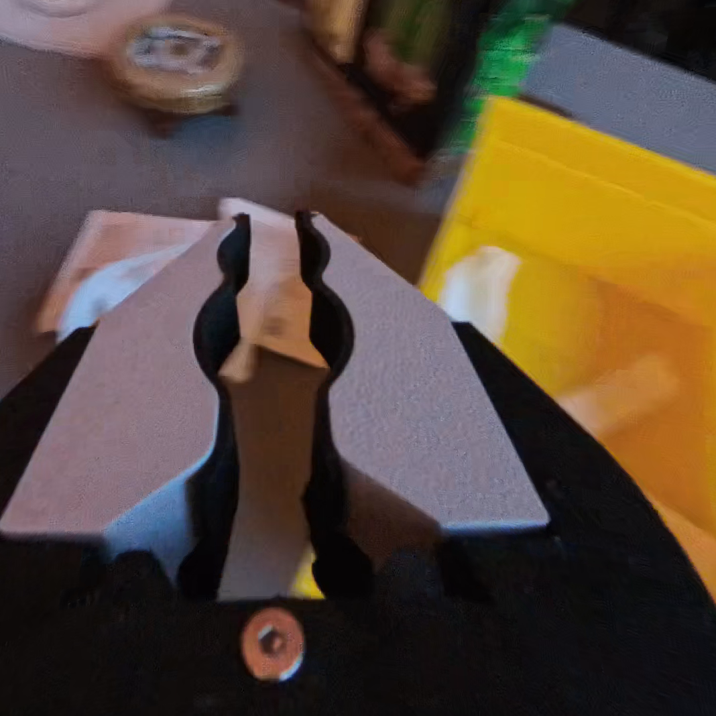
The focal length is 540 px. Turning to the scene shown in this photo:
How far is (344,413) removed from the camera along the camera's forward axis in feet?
0.267

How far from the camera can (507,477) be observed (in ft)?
0.251

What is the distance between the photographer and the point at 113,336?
0.088 metres

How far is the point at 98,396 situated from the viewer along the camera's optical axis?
0.079 meters

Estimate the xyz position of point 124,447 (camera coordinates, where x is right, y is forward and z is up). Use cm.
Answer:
(-3.2, 7.3, -1.2)

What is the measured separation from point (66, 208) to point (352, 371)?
337 millimetres

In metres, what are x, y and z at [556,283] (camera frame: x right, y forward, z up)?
(0.137, 0.405, 0.057)

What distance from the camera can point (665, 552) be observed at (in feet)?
0.234

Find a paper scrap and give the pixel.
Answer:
(126, 251)

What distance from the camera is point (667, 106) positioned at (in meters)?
0.551

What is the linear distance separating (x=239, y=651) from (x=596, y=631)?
3.6 centimetres

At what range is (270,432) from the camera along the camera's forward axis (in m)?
0.311

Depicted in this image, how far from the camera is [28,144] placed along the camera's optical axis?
1.154 ft
